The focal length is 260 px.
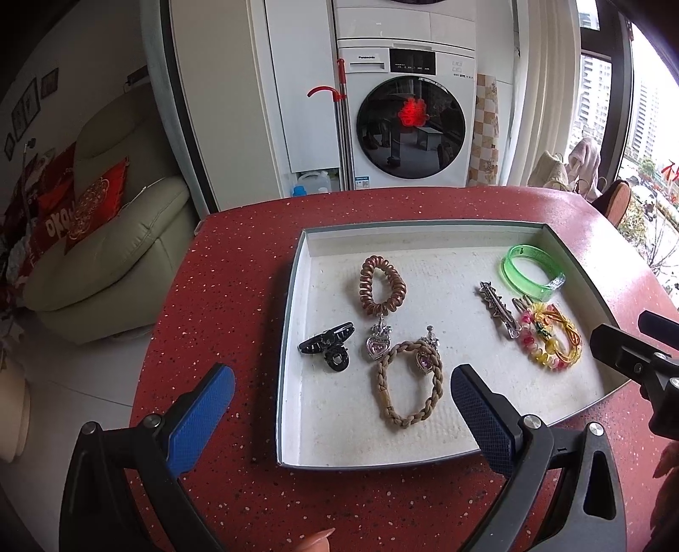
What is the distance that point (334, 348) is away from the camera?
18.2 cm

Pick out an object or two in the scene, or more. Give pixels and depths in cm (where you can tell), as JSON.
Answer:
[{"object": "shallow white tray", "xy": [293, 339], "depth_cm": 18.7}, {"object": "brown coil hair tie", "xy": [380, 285]}, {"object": "washing machine", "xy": [407, 114], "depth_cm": 89.7}, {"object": "green bangle", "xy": [532, 271]}, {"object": "flower", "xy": [549, 339], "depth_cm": 16.0}, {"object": "silver hair clip", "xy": [499, 309], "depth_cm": 19.7}]

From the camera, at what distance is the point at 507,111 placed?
3.124 feet

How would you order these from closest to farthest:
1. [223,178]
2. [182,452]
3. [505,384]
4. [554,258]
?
[182,452], [505,384], [554,258], [223,178]

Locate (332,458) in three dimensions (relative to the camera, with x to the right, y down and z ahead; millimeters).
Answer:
(-6, 107, 143)

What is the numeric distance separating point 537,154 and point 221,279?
49.65 inches

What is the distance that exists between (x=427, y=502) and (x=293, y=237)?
0.971 feet

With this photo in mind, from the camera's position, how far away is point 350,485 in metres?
0.13

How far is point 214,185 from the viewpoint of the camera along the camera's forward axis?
816mm

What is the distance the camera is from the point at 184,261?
0.985 ft

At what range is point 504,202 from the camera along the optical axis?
34.3cm

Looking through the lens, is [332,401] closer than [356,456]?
No

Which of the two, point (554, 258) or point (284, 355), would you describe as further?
point (554, 258)

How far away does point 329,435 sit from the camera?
15.3 cm

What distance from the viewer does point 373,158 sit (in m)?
1.05

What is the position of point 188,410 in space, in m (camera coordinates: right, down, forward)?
(-0.052, 0.040, 0.071)

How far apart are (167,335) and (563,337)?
38.4cm

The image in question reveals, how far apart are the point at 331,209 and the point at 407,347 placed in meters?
0.23
